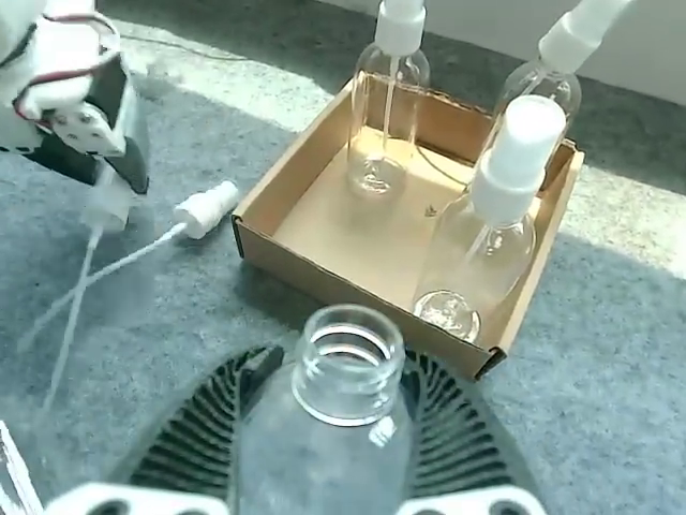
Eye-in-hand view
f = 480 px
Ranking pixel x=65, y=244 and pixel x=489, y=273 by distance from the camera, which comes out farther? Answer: pixel x=65, y=244
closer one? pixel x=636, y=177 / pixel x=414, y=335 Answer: pixel x=414, y=335
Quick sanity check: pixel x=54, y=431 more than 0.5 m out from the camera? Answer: No.
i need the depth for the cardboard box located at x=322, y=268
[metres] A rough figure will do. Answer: 0.24
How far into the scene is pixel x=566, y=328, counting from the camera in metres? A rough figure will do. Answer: 0.27
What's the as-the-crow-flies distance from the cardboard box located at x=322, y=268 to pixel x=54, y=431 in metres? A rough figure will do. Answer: 0.15
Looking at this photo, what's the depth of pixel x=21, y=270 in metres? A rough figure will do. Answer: 0.27
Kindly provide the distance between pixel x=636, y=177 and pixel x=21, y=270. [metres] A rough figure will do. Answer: 0.40
